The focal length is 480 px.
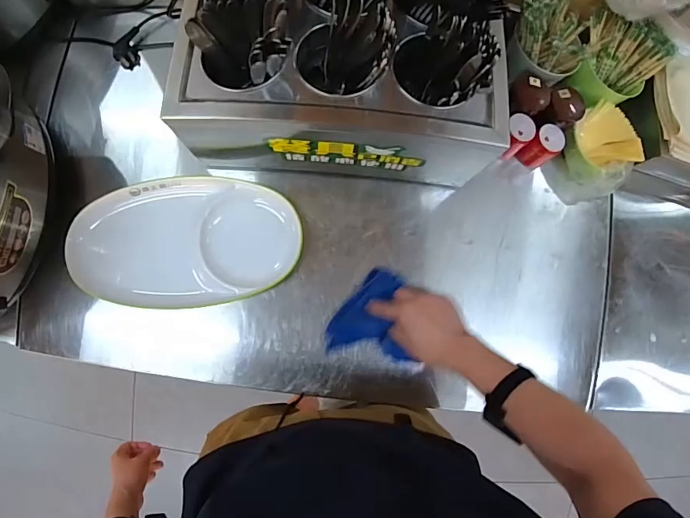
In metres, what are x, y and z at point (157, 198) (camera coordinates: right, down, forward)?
(-0.275, -0.093, 0.674)

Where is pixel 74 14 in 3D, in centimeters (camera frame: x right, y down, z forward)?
(-50.0, -48.5, 73.1)

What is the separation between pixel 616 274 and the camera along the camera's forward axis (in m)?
0.754

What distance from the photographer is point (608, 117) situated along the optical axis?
0.687 meters

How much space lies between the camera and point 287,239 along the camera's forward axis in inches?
26.07

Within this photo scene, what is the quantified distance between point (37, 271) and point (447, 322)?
2.073ft

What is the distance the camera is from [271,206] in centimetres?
66.7

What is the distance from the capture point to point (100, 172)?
78.2 centimetres

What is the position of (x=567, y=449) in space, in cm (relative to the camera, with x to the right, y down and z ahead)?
(21.9, 17.8, 40.7)

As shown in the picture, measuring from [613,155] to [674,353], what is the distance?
0.395m

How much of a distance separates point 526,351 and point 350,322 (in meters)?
0.290

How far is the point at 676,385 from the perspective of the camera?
6.329 ft

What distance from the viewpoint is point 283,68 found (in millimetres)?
517

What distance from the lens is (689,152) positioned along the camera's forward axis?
64.7 centimetres

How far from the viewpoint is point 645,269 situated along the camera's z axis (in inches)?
29.83
